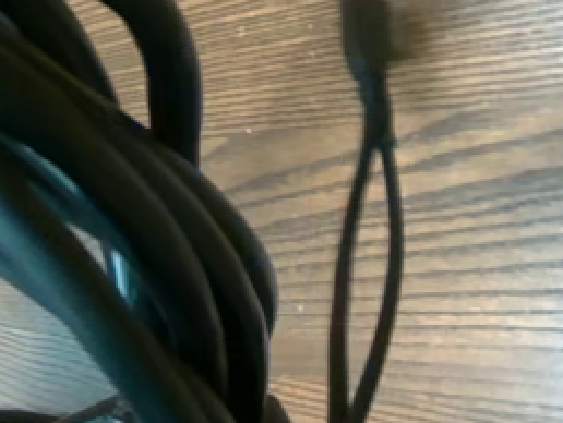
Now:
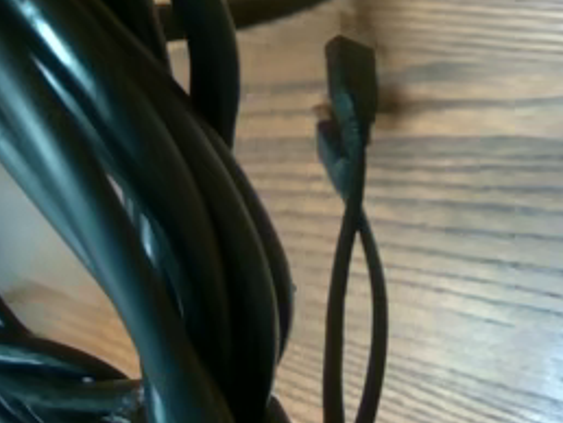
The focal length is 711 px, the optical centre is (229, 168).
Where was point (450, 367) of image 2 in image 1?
[541, 402]
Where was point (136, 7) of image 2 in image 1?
moved
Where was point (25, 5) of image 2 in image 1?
moved
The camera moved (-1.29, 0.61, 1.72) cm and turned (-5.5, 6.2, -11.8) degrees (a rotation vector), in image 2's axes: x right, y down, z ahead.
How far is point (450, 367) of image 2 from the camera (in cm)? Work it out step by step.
Match in image 1: (541, 402)
Lens distortion: small
With the camera's turn undone = (541, 402) rotated by (5.5, -6.2, 11.8) degrees = (403, 369)
Parallax in x = 403 - 450 = -47 px
Pixels from centre = 403 - 229 = 174 px
Depth = (focal length × move right - pixels from centre × move ahead) / parallax = (711 × (-1.29) - 174 × 1.72) / (-47) = (-917.19 - 299.28) / (-47) = -1216.47 / (-47) = 25.9 cm
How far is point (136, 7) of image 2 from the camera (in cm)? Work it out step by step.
Match in image 1: it moved, so can't triangulate
Depth by eye ≈ 7.0 cm
